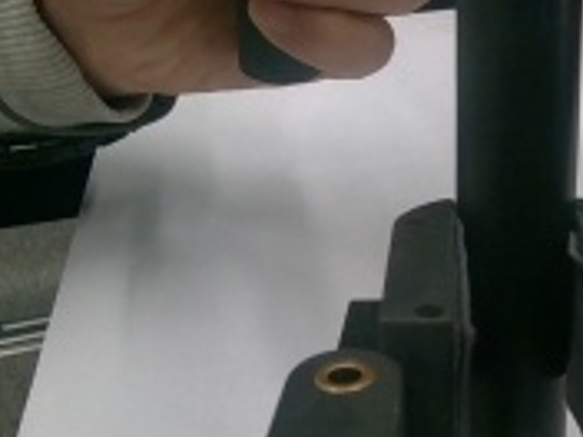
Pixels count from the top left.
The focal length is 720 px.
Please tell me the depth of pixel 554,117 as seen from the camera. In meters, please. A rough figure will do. The camera is 0.08 m from pixel 554,117.
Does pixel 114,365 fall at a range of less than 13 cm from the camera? No.
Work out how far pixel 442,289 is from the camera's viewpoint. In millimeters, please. 75 mm or so.
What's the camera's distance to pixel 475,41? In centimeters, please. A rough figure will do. Close to 8 cm.
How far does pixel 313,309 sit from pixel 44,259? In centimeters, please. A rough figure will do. 140 cm
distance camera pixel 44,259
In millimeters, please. Around 1557 mm.
